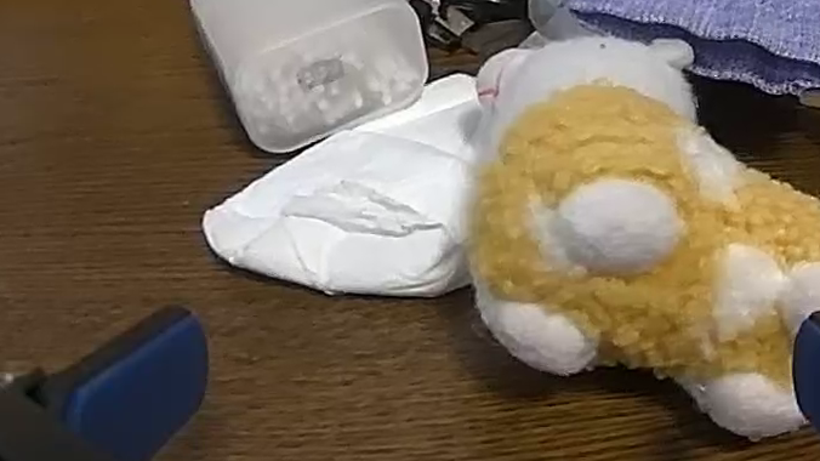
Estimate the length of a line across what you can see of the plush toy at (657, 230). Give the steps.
Actual size ≈ 6.4 cm
Edge pixels: (521, 360), (733, 158)
Size in pixels = √((733 - 521)² + (360 - 158)²) = 293 px
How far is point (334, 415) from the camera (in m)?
0.21
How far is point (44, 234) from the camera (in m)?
0.25
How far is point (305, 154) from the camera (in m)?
0.27
